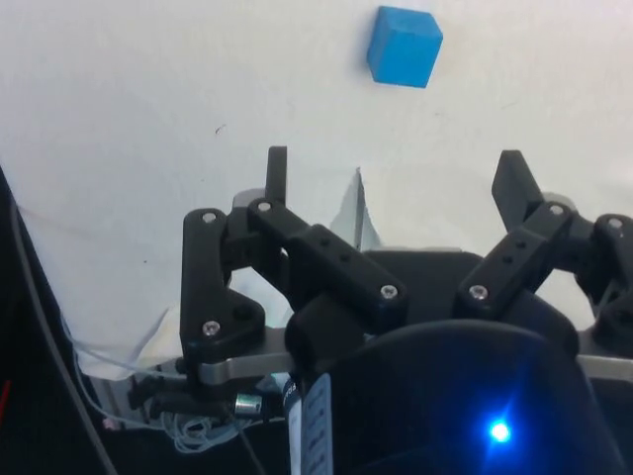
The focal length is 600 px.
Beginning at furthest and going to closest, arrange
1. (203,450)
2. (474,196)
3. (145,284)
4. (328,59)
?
1. (203,450)
2. (145,284)
3. (474,196)
4. (328,59)

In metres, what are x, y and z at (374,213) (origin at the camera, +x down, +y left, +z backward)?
(-0.041, -0.065, -0.699)

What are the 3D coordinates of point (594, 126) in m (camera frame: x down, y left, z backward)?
(-0.130, -0.296, -0.649)

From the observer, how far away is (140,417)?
37.95 inches

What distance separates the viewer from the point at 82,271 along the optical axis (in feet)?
2.410

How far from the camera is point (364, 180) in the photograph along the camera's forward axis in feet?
2.193

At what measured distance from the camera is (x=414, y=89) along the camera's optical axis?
599 millimetres

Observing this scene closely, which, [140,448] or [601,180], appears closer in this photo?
[601,180]

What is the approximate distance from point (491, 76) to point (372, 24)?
0.441 ft

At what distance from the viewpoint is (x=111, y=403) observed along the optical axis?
0.932m

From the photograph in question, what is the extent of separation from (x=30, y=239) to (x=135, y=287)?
0.432ft

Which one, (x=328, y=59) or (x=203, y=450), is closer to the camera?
(x=328, y=59)

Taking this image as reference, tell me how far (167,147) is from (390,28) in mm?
259

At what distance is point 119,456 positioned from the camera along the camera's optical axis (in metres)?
1.003

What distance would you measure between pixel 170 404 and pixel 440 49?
0.635m

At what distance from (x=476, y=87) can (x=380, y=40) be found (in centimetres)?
12.9

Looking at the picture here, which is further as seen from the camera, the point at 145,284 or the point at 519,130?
the point at 145,284

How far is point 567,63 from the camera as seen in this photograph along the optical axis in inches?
23.44

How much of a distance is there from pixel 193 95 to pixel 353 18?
0.554 ft

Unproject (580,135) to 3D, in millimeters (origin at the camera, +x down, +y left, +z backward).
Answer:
(-122, -283, -655)

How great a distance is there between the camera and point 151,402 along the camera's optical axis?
92.9 cm

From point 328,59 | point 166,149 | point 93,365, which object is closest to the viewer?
point 328,59

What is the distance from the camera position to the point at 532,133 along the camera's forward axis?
648 millimetres
